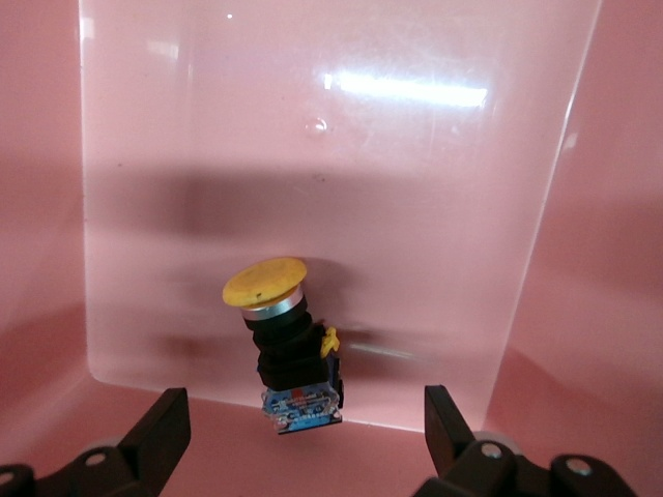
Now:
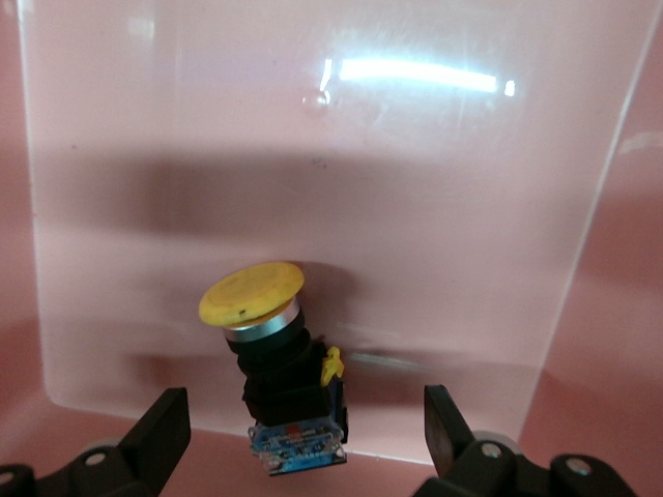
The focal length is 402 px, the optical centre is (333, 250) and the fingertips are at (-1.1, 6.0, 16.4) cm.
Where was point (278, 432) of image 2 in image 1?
[285, 396]
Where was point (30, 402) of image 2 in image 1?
[75, 378]
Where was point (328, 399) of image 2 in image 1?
[327, 368]
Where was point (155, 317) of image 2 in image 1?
[184, 304]
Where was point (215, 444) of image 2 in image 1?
[233, 413]
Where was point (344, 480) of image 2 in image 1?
[341, 440]
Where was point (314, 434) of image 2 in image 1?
[315, 397]
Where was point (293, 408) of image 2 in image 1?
[298, 374]
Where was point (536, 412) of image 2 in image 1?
[500, 385]
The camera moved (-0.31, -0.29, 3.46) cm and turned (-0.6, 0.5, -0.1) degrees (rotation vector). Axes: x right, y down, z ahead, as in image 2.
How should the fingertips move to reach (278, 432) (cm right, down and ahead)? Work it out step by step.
Same point in image 1: (285, 396)
Lens distortion: small
Corrected for the turn = (285, 396) rotated by (0.6, -0.5, 0.1) degrees = (281, 391)
Shift in y = 391 − 432 = -41 px
Pixels from centre = 391 − 250 = 141 px
Depth = (focal length × move down − pixels from centre × move ahead) ÷ shift = (402 × (-0.29) − 141 × 3.46) ÷ (-41) = (-116.58 − 487.86) ÷ (-41) = -604.44 ÷ (-41) = 14.7 cm
Right of the camera = (x − centre x) × depth ÷ focal length = (278 − 333) × 14.7 ÷ 402 = -2.0 cm
Down from the camera = (y − centre y) × depth ÷ focal length = (432 − 250) × 14.7 ÷ 402 = 6.7 cm
From the fingertips = (right, down, depth) − fingertips = (-2.0, 6.7, 14.7) − (-1.1, 6.0, 16.4) = (-0.9, 0.7, -1.7) cm
Between the fingers? yes
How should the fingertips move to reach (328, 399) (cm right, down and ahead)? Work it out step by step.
Same point in image 1: (327, 368)
Lens distortion: small
Corrected for the turn = (327, 368) rotated by (0.6, -0.5, 0.1) degrees = (323, 363)
Shift in y = 363 − 399 = -36 px
Pixels from centre = 363 − 250 = 113 px
Depth = (focal length × move down − pixels from centre × move ahead) ÷ shift = (402 × (-0.29) − 113 × 3.46) ÷ (-36) = (-116.58 − 390.98) ÷ (-36) = -507.56 ÷ (-36) = 14.1 cm
Right of the camera = (x − centre x) × depth ÷ focal length = (328 − 333) × 14.1 ÷ 402 = -0.2 cm
Down from the camera = (y − centre y) × depth ÷ focal length = (399 − 250) × 14.1 ÷ 402 = 5.2 cm
From the fingertips = (right, down, depth) − fingertips = (-0.2, 5.2, 14.1) − (-1.1, 6.0, 16.4) = (0.9, -0.8, -2.3) cm
Between the fingers? yes
